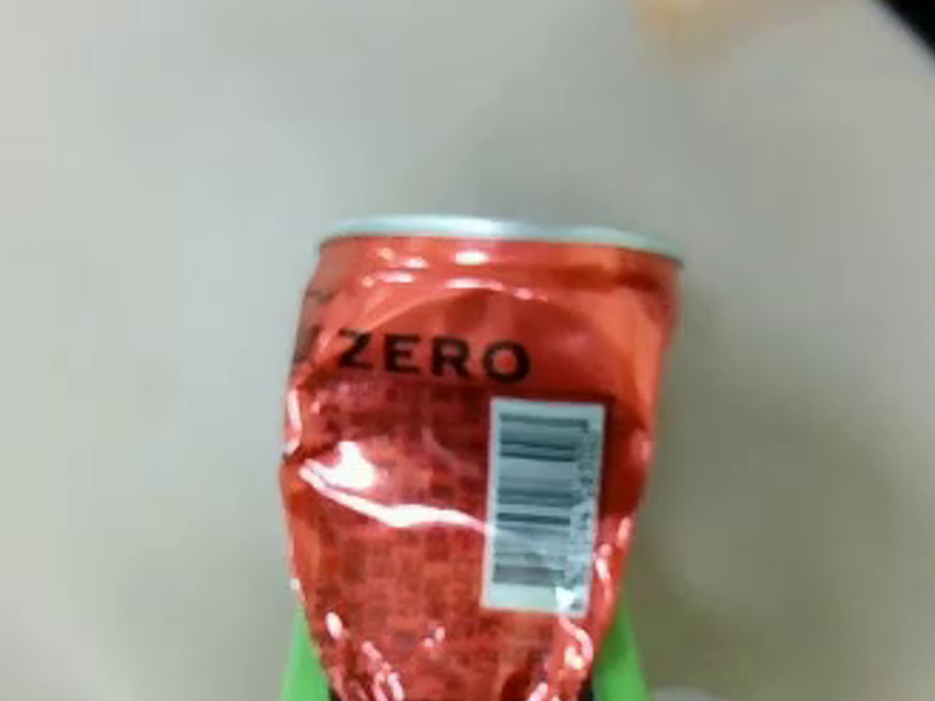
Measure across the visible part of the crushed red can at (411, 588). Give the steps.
Actual span: about 3.6 cm
Opposite edges: (295, 571), (608, 618)
Span in the image = sqrt((608 - 295)^2 + (618 - 571)^2) = 317 px
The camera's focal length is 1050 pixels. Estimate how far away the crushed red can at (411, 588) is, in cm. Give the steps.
Distance from the camera = focal length * actual span / span in the image = 1050 * 3.6 / 317 = 11.9 cm
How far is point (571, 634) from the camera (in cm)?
11.3
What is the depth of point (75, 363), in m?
0.194
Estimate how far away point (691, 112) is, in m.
0.178
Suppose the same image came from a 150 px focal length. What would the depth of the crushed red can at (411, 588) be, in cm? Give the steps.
Distance from the camera = focal length * actual span / span in the image = 150 * 3.6 / 317 = 1.7 cm
